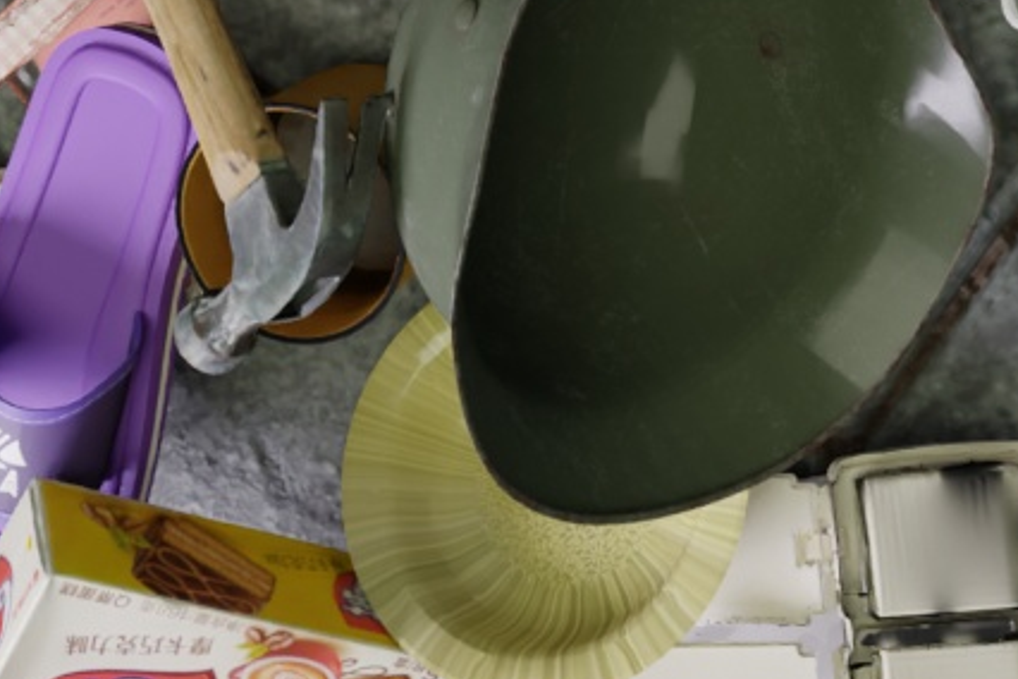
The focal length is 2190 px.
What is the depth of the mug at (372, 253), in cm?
92.1
